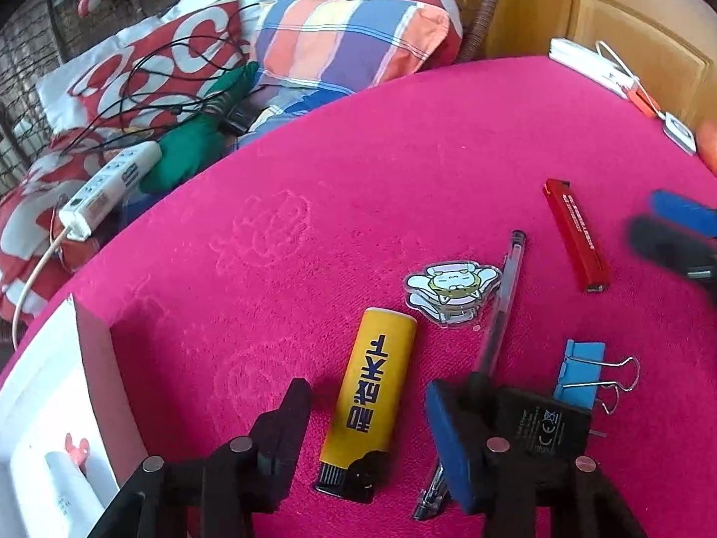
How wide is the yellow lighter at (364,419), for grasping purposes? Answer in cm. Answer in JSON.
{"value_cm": 2.3}
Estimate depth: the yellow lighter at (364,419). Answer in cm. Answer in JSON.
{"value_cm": 11.0}
